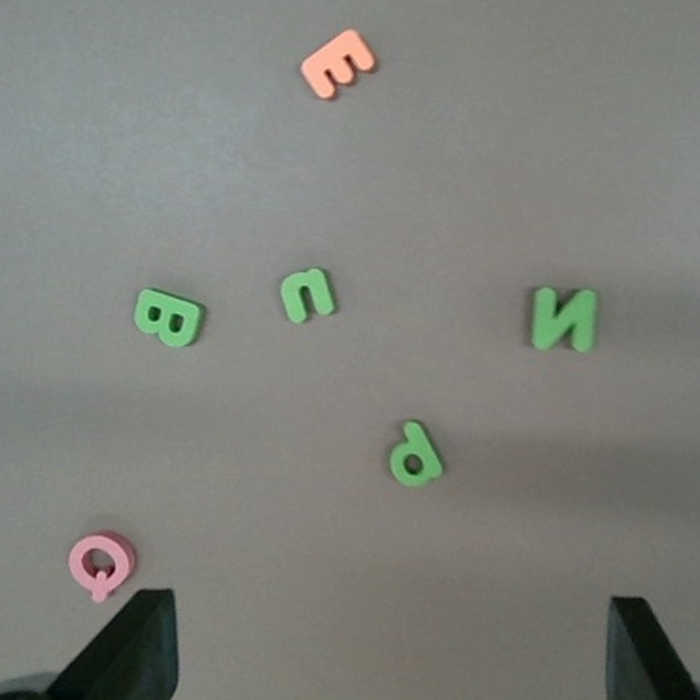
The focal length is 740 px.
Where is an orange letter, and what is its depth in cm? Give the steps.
Location: (347, 53)
Opposite edges: (309, 84), (366, 44)
Apparent span = √((366 − 309)² + (84 − 44)²) = 70 px
Real span ≈ 3.4 cm
Depth = focal length × real span / apparent span = 740 × 3.4 / 70 = 35.9 cm
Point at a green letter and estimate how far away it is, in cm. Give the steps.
Location: (577, 316)
Opposite edges: (534, 318), (594, 321)
Apparent span = √((594 − 534)² + (321 − 318)²) = 60 px
Real span ≈ 3.1 cm
Depth = focal length × real span / apparent span = 740 × 3.1 / 60 = 38.2 cm
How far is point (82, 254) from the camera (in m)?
0.374
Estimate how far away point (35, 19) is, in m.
0.354
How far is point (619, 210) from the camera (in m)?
0.372
